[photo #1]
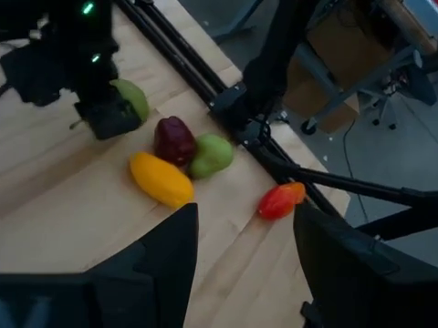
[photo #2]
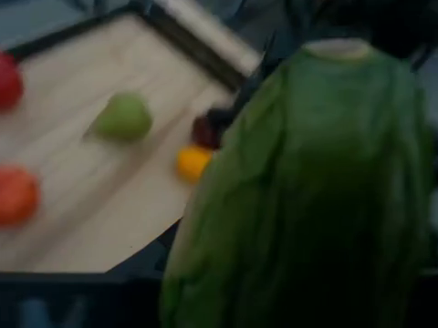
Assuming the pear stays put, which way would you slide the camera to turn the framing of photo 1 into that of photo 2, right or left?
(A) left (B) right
B

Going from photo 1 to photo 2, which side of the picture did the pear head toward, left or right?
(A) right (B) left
B

